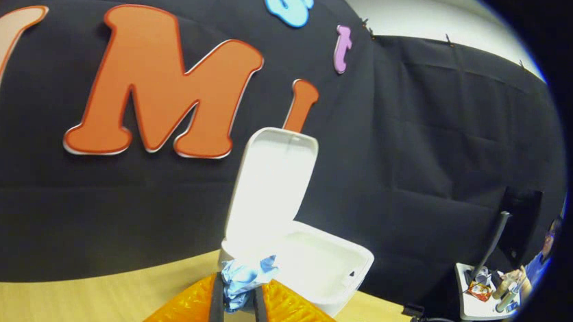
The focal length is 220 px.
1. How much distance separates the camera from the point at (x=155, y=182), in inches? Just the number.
15.1
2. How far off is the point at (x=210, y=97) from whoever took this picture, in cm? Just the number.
42.1
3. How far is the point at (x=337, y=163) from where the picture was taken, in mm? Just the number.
968
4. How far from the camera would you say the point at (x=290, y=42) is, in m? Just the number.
0.565
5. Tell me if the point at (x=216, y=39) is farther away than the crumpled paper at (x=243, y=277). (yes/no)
Yes
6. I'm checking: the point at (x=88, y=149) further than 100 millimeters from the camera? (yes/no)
Yes
